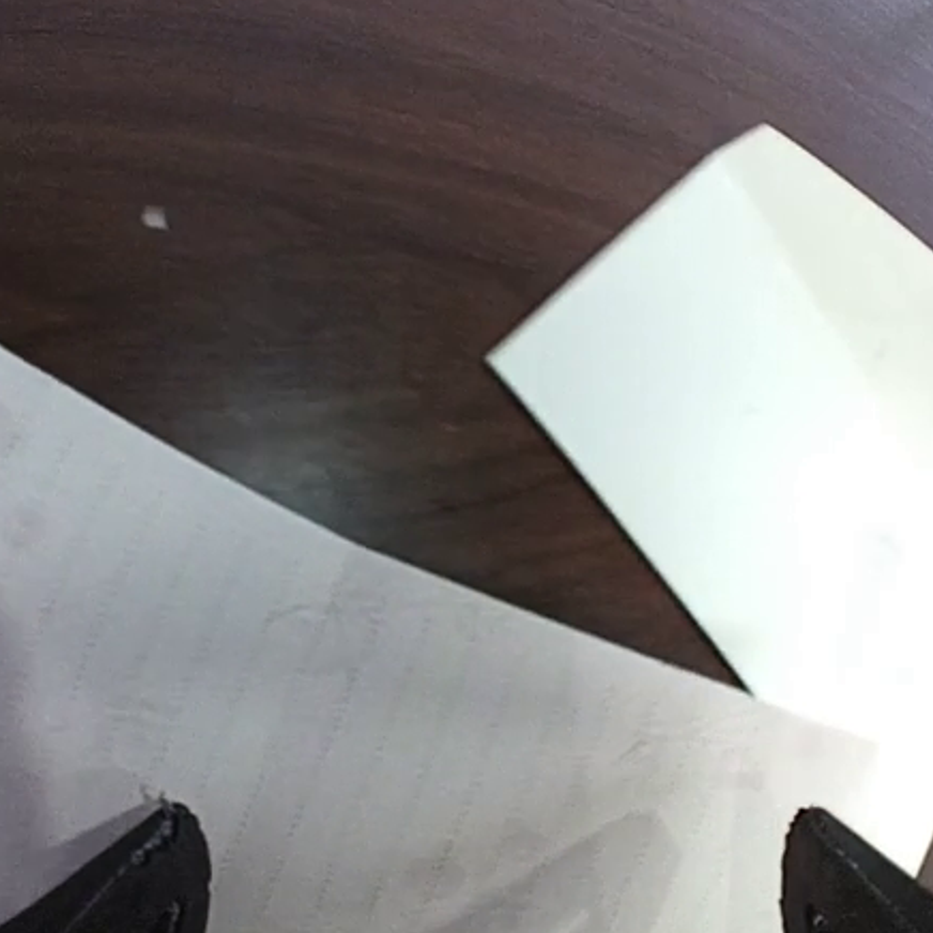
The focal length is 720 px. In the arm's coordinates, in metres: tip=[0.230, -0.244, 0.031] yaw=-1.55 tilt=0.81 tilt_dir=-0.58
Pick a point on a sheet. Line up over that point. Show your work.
Sheet: pixel (52, 628)
Going straight down, the gripper lands at: (417, 817)
Error right in the picture ≈ -0.061 m
Error up in the picture ≈ 0.031 m
Picture right, in the arm's axes = (cos(yaw), sin(yaw)) = (cos(-1.55), sin(-1.55)) = (0.021, -1.000)
Picture up, in the arm's axes = (-sin(yaw), cos(yaw)) = (1.000, 0.021)
Move = error right · picture right + error up · picture up = -0.061 · (0.021, -1.000) + 0.031 · (1.000, 0.021) = (0.030, 0.062) m
Goal = tip + move = (0.230, -0.244) + (0.030, 0.062) = (0.260, -0.182) m
Distance to move = √(0.030² + 0.062²) = 0.069 m
Lined up before moving (within 0.02 m)? 0.069 ≥ 0.02, so no
